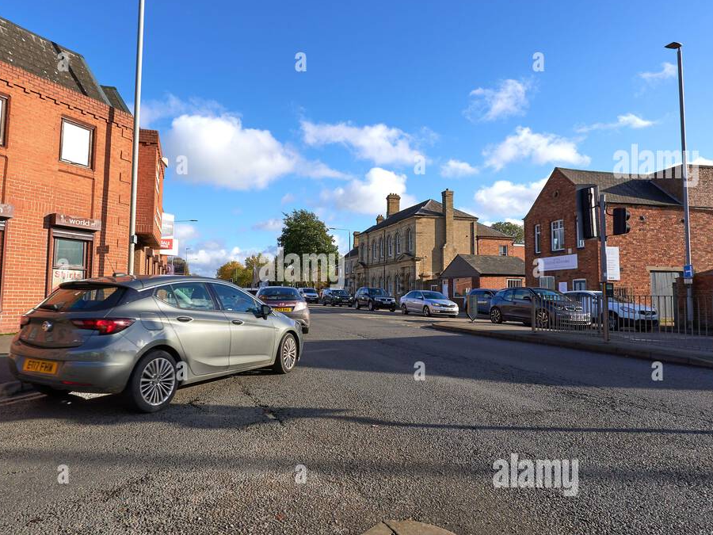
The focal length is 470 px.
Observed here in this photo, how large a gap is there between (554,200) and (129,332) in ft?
110

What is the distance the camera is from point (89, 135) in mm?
13270

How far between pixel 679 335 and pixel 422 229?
40.9m

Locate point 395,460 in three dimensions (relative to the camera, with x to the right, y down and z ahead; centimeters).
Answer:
(31, 158, 378)

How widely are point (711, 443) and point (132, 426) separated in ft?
18.1

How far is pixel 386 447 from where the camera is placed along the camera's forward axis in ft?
13.4

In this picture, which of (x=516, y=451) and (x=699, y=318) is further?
(x=699, y=318)

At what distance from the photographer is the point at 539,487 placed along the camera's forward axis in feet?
11.2

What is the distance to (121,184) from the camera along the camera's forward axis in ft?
46.3

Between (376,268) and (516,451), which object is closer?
(516,451)

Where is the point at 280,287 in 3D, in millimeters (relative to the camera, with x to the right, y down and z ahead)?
(-2501, 665, 14923)

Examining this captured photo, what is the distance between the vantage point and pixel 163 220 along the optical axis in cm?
2262

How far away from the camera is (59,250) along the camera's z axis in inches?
478

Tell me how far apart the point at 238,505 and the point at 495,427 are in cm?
297

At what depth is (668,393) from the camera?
701 centimetres

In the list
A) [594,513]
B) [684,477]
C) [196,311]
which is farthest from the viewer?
[196,311]

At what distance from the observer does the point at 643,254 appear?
102ft

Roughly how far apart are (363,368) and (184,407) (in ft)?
12.1

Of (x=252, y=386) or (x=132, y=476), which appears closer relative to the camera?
(x=132, y=476)

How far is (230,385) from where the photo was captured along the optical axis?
6.43 m

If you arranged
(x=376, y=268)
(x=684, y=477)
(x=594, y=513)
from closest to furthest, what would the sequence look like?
1. (x=594, y=513)
2. (x=684, y=477)
3. (x=376, y=268)

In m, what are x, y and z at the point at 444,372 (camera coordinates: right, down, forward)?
(1.45, 1.81, 8.06)

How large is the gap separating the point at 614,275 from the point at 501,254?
29.8 metres
